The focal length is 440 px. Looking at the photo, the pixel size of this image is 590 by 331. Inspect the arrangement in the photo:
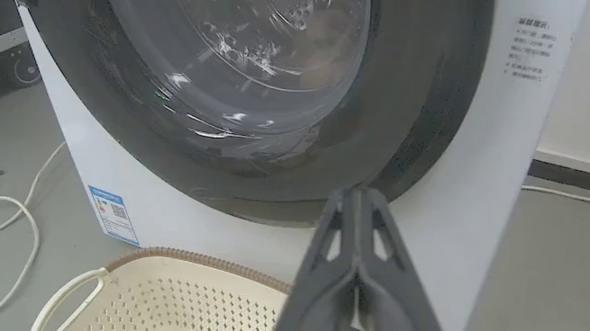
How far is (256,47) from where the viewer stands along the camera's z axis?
1.612 ft

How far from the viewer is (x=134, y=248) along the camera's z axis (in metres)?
0.807

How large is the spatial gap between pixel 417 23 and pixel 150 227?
546 millimetres

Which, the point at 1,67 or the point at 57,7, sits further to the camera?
the point at 1,67

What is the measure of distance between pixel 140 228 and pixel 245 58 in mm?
370

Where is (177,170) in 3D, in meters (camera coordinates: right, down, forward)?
(-0.138, 0.006, 0.539)

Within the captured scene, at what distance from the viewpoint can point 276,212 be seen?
49.1 centimetres

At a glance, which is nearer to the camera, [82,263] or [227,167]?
[227,167]

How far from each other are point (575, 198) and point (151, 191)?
82.9cm

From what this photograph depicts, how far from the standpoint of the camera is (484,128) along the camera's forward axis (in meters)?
0.369

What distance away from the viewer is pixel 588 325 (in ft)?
2.092

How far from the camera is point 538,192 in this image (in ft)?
2.956

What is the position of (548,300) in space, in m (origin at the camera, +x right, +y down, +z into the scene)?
(0.420, 0.226, 0.681)

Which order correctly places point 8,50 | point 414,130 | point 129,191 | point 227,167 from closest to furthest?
1. point 414,130
2. point 227,167
3. point 129,191
4. point 8,50

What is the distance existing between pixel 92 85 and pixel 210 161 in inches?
6.64

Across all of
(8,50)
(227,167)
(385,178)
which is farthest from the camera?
(8,50)

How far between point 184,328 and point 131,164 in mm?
249

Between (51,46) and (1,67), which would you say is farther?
(1,67)

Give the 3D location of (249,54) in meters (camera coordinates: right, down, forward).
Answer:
(-0.049, -0.123, 0.500)

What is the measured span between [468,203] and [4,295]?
728 millimetres

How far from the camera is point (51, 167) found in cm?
102.0

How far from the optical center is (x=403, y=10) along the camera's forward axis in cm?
31.8

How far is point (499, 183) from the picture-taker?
39.0 cm
